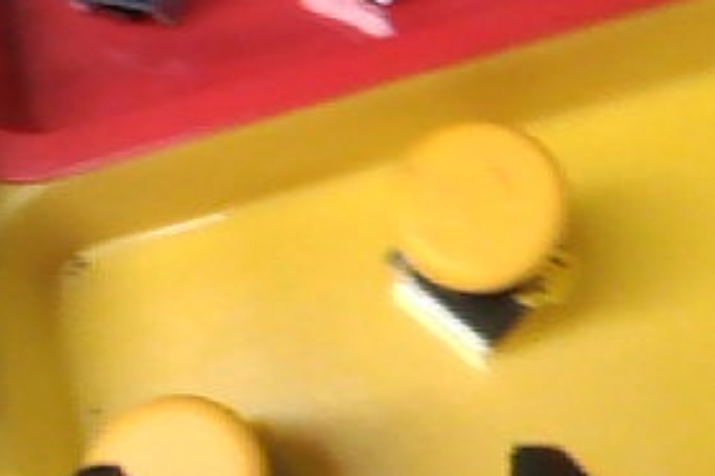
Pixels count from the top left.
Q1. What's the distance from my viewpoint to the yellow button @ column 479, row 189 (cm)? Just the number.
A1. 26.7

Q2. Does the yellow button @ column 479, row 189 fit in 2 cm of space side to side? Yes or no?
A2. No

